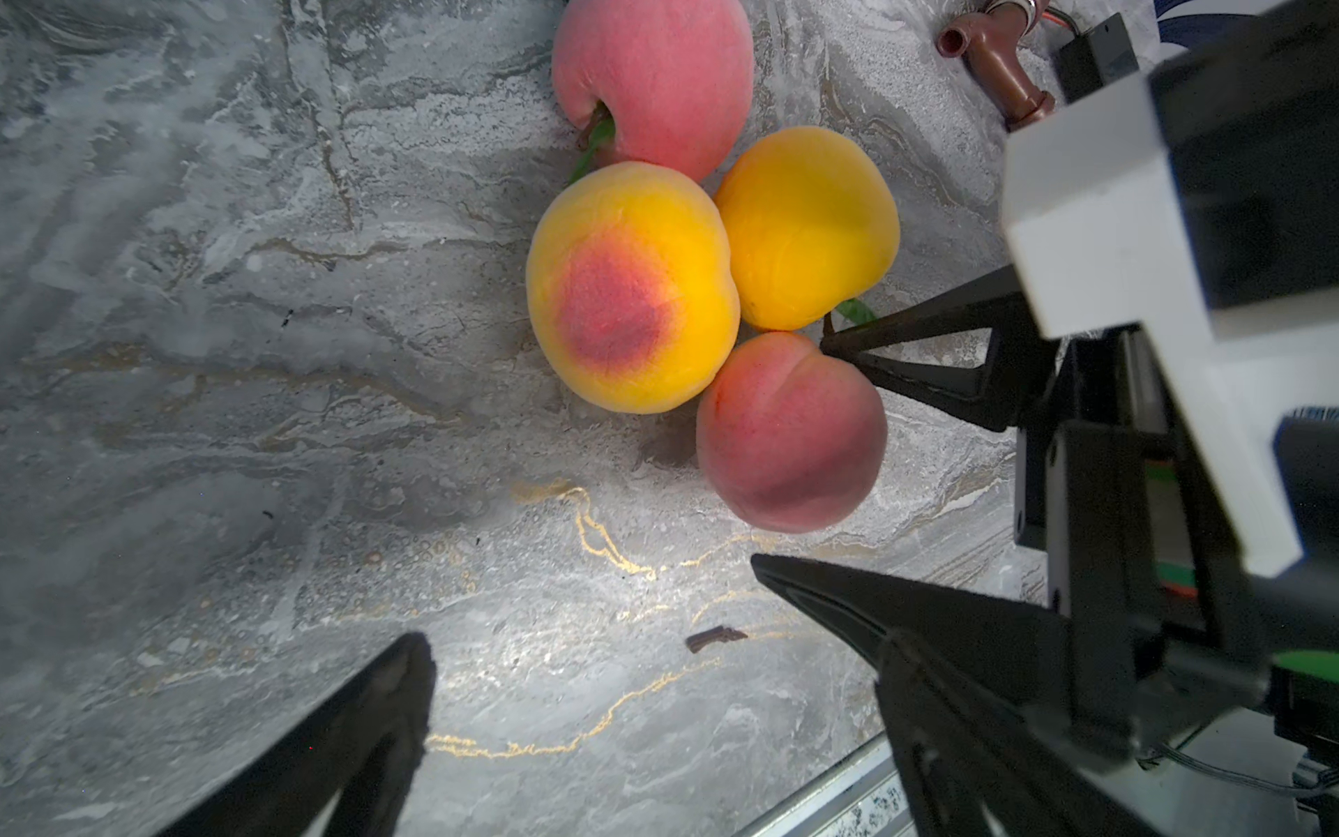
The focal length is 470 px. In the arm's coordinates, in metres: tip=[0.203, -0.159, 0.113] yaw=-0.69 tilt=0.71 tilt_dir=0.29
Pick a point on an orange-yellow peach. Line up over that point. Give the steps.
Orange-yellow peach: at (630, 289)
Where the gripper would land: (547, 554)
Gap right in the picture ≈ 0.008 m
Gap up in the picture ≈ 0.084 m
Picture right, in the arm's axes = (cos(yaw), sin(yaw)) = (cos(-0.69), sin(-0.69)) = (0.771, -0.637)
Picture up, in the arm's axes = (-sin(yaw), cos(yaw)) = (0.637, 0.771)
Move = gap right × picture right + gap up × picture up = 0.008 × (0.771, -0.637) + 0.084 × (0.637, 0.771) = (0.060, 0.060) m
New position = tip + move = (0.203, -0.159) + (0.060, 0.060) = (0.263, -0.099) m
Length of the move = √(0.060² + 0.060²) = 0.085 m
Lined up already (within 0.02 m)? 0.085 ≥ 0.02, so no
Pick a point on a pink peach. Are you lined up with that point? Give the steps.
Pink peach: at (657, 59)
Where the gripper would land: (547, 554)
Gap right in the picture ≈ 0.020 m
Gap up in the picture ≈ 0.160 m
Picture right, in the arm's axes = (cos(yaw), sin(yaw)) = (cos(-0.69), sin(-0.69)) = (0.771, -0.637)
Picture up, in the arm's axes = (-sin(yaw), cos(yaw)) = (0.637, 0.771)
Move = gap right × picture right + gap up × picture up = 0.020 × (0.771, -0.637) + 0.160 × (0.637, 0.771) = (0.117, 0.111) m
New position = tip + move = (0.203, -0.159) + (0.117, 0.111) = (0.320, -0.048) m
Length of the move = √(0.117² + 0.111²) = 0.161 m
Lined up (within 0.02 m)? 0.161 ≥ 0.02, so no
